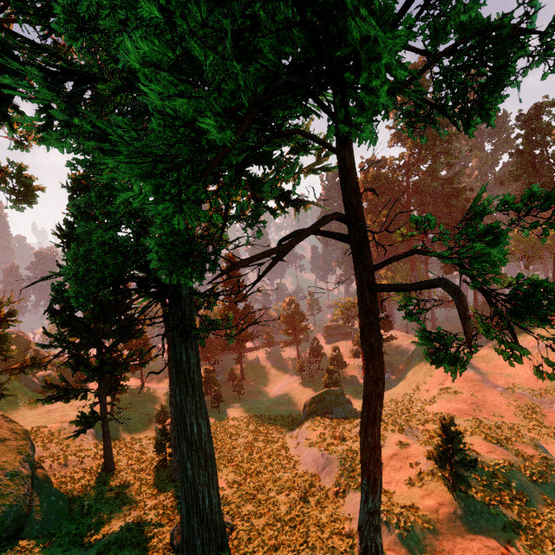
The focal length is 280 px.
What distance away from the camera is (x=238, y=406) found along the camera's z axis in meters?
40.4

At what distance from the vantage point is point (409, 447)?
16844 mm

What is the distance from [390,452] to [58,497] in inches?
815

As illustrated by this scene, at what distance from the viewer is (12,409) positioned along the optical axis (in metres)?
34.5

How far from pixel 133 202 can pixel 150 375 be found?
64000 millimetres

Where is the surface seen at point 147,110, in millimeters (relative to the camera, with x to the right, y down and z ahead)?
(-3464, -4460, 7414)

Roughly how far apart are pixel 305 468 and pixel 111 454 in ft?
52.9

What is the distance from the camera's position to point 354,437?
20516 mm

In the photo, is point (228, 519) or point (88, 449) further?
point (88, 449)

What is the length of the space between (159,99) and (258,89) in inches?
115

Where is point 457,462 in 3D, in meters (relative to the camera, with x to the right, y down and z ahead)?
(8.17, 8.41, 12.60)

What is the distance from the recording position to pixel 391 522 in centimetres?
1177

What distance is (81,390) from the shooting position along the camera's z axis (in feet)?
74.0

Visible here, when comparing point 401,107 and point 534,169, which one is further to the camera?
point 534,169

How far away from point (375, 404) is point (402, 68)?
5499 mm

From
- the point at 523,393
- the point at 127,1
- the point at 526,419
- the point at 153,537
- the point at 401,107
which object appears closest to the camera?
the point at 127,1

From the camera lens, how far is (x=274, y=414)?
36562mm

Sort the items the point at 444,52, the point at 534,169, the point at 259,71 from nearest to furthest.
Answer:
the point at 259,71
the point at 444,52
the point at 534,169

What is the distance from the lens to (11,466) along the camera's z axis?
16297mm

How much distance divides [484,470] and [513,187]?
3627 inches

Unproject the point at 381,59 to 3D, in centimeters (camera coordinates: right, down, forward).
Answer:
(92, -192, 245)

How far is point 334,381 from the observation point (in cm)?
3594

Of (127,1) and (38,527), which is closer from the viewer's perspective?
(127,1)
